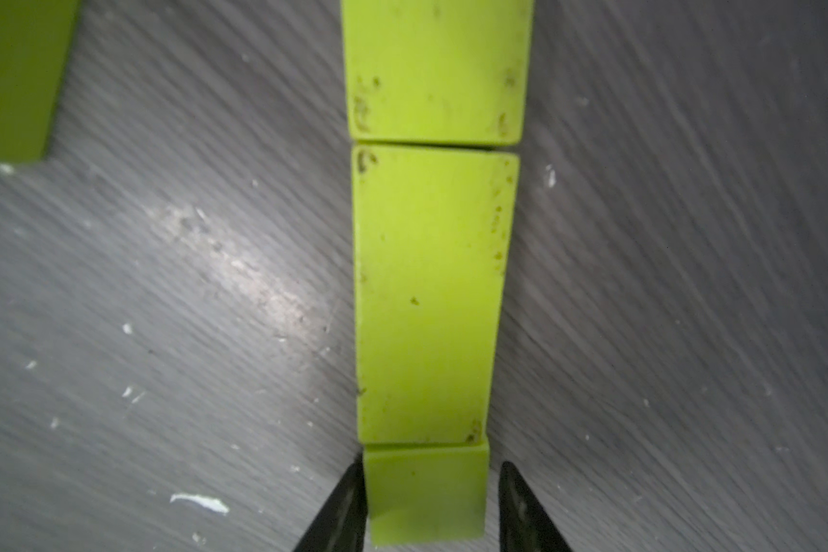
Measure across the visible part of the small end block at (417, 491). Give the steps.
True size ≈ 2.8 cm
Edges: (367, 496), (486, 485)
Size in the image = √((486 − 367)² + (496 − 485)²) = 120 px
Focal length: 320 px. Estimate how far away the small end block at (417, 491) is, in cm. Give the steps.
Distance from the camera = focal length × true size / size in the image = 320 × 2.8 / 120 = 7.5 cm
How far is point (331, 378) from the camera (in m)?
0.08
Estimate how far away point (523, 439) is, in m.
0.09
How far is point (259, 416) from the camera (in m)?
0.09
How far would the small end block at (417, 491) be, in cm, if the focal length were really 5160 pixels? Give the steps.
Distance from the camera = focal length × true size / size in the image = 5160 × 2.8 / 120 = 120.4 cm
